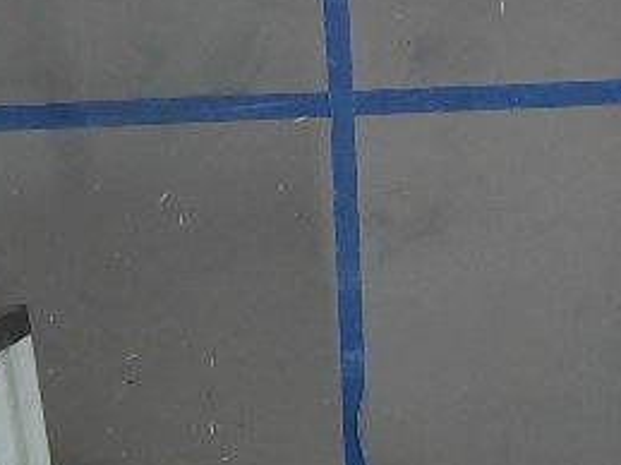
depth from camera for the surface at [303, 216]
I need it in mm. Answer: The camera is 456 millimeters from the surface at [303, 216].
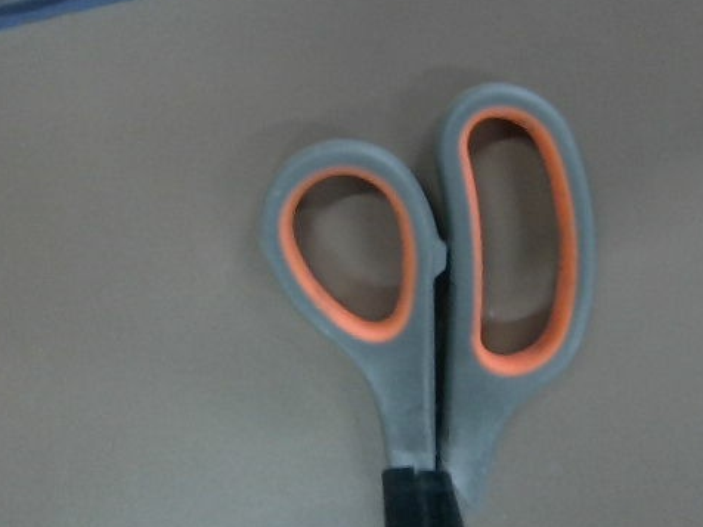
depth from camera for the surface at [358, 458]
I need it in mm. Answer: The camera is 180 millimeters from the surface at [358, 458].
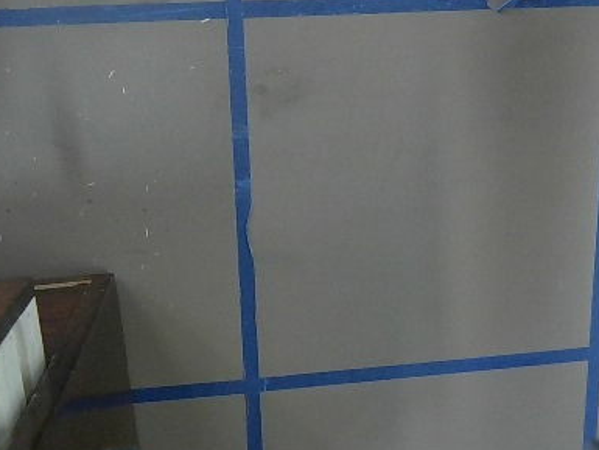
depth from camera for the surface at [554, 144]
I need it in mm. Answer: The camera is 461 millimeters from the surface at [554, 144].
